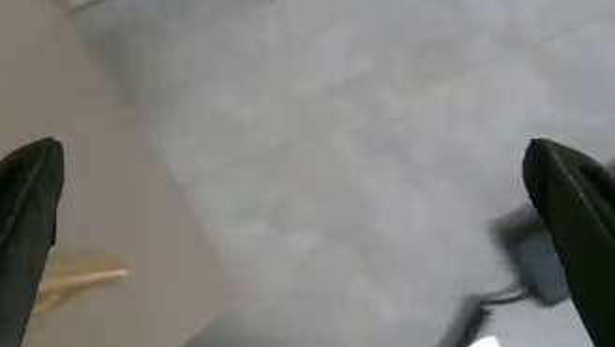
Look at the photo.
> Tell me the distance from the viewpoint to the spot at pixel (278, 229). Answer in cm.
76.0 centimetres
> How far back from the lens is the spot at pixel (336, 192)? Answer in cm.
76.5 centimetres
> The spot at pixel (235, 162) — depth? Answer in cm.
77.1 centimetres
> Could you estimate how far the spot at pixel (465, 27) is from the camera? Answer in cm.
79.3 centimetres
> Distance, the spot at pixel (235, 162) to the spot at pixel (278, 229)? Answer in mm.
101 millimetres
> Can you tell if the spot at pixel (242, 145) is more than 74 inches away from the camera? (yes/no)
no
